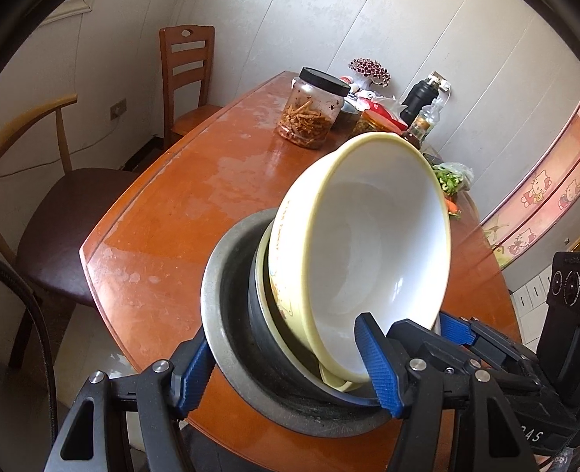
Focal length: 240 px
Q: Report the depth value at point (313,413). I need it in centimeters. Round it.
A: 9 cm.
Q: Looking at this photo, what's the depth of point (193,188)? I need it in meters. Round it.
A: 0.26 m.
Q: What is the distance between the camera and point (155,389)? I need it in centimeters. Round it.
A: 6 cm.
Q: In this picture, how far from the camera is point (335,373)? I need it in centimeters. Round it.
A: 9 cm.
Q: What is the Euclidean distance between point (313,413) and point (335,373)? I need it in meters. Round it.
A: 0.02 m.
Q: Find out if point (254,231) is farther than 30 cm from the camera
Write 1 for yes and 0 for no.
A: 0
